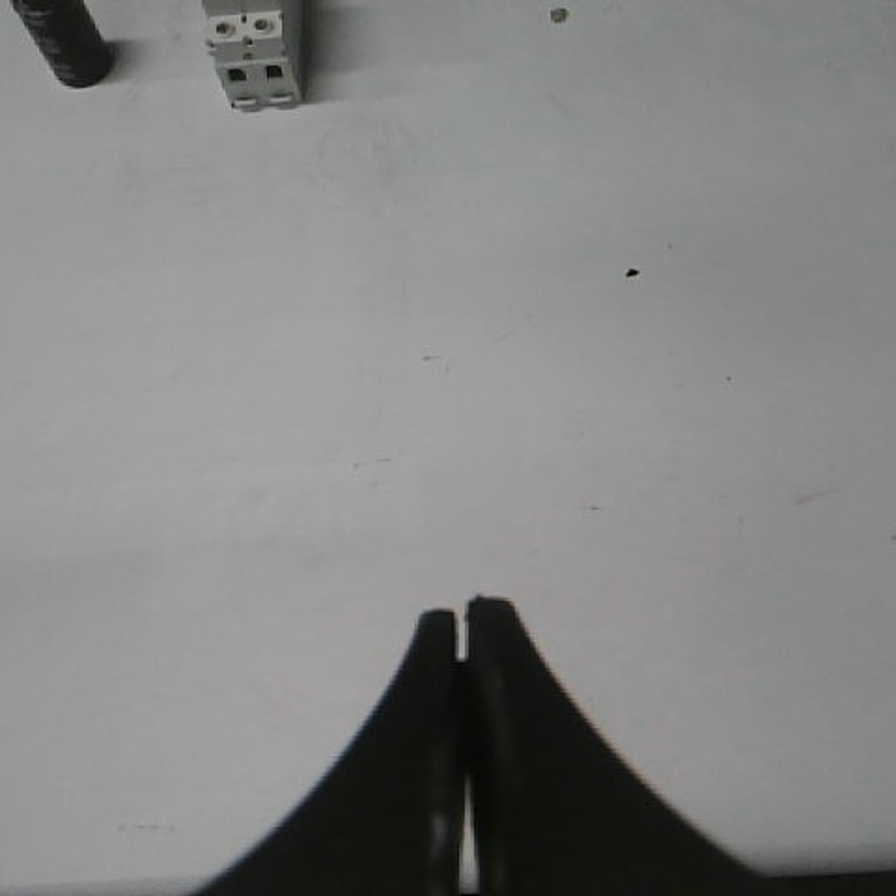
(1) Is the cylinder @ (64, 32) to the gripper's left or to its right?
Solution: My answer: left.
(2) Vertical misalignment, gripper frame, to the cylinder @ (64, 32): how much and which way? I need it in millimeters. A rough figure will do.
Solution: Target offset 91 millimeters up.
(3) What's the approach distance from the fingertips to the cylinder @ (64, 32)? I need it in millimeters. A rough figure will do.
Solution: 378 millimeters or so.
